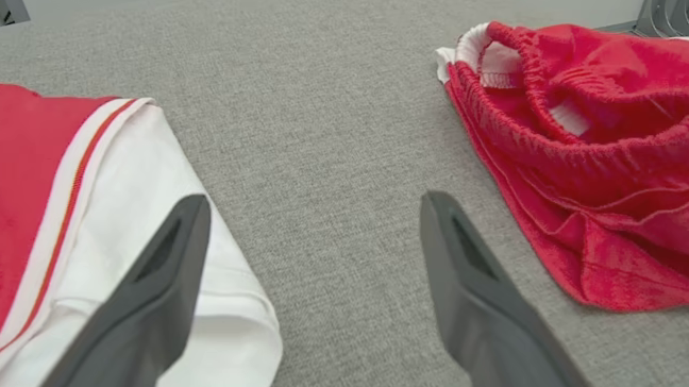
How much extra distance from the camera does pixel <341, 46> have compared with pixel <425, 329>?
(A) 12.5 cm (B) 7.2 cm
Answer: A
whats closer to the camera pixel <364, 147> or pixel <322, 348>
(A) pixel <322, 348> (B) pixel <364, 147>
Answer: A
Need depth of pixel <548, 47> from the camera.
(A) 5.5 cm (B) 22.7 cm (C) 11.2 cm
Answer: B
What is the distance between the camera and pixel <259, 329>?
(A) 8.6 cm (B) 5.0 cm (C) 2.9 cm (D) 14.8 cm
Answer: D
